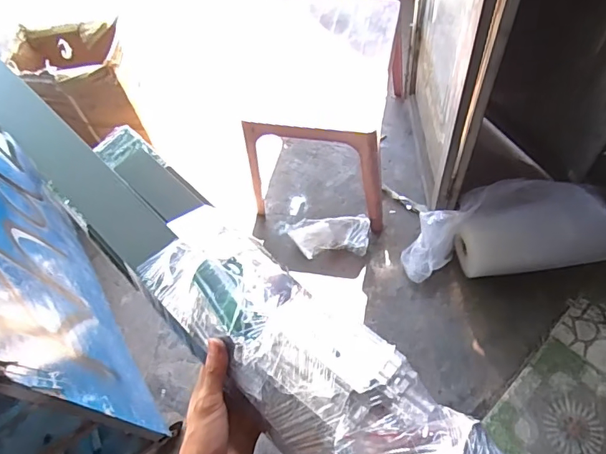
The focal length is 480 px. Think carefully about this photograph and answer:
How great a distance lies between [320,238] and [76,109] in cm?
96.7

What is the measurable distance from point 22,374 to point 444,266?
4.085 ft

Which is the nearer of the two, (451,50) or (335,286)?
(451,50)

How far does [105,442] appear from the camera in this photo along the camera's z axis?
1.329 m

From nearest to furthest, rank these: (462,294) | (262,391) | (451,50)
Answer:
(262,391)
(451,50)
(462,294)

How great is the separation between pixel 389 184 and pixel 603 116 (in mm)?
728

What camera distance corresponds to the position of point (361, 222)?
1750 millimetres

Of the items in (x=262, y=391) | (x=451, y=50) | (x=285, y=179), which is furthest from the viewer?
(x=285, y=179)

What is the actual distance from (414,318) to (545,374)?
0.428 meters

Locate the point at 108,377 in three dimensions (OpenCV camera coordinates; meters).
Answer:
(-0.477, 0.371, 1.212)

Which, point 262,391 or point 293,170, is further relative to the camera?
point 293,170

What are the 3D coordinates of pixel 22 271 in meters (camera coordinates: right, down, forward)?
(-0.628, 0.101, 1.117)

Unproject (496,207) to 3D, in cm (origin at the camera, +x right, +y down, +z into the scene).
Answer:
(63.2, -6.5, 154.8)

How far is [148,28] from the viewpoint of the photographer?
162.6 centimetres

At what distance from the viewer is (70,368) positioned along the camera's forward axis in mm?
1046

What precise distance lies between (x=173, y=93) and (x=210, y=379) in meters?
1.522

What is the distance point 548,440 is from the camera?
1360 millimetres

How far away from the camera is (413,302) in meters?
1.633

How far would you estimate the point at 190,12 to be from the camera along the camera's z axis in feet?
5.526

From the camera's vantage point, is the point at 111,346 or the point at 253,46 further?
the point at 253,46

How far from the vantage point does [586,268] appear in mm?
1542

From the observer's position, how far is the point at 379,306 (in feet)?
5.395

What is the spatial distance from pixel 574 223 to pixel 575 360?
1.418ft
